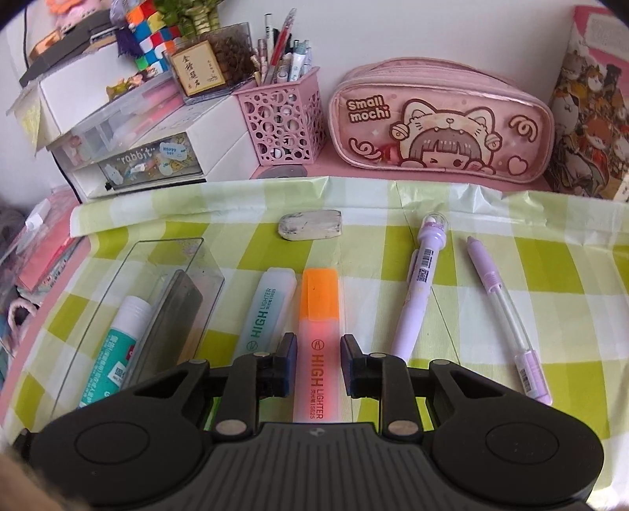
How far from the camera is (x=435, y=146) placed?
0.757 ft

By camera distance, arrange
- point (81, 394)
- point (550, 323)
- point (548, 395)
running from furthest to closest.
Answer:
1. point (81, 394)
2. point (550, 323)
3. point (548, 395)

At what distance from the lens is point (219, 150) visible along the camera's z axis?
0.817ft

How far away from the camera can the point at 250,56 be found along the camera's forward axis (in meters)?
0.258

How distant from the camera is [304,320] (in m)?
0.150

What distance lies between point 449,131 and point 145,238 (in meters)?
0.320

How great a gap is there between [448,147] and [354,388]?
22.7cm

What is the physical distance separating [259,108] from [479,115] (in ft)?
0.701

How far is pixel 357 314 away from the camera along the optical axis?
0.180m

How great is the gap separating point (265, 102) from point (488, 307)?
27.3 centimetres

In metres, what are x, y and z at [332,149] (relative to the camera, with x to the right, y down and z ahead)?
(0.019, -0.142, 0.317)

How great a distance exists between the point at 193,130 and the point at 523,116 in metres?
0.288

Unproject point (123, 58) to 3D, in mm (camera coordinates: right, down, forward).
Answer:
(-225, -251, 214)

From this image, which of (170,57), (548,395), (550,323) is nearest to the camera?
(548,395)

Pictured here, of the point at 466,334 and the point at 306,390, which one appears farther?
the point at 466,334

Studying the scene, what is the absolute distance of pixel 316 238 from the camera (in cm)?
22.7

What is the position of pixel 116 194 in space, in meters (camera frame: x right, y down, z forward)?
(-0.238, -0.093, 0.281)

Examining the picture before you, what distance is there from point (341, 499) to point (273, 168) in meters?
0.322

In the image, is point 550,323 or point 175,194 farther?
point 175,194

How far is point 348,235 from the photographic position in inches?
8.91

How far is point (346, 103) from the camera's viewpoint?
0.734 feet

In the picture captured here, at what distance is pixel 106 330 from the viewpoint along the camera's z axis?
0.206 meters

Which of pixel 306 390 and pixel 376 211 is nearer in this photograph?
pixel 306 390
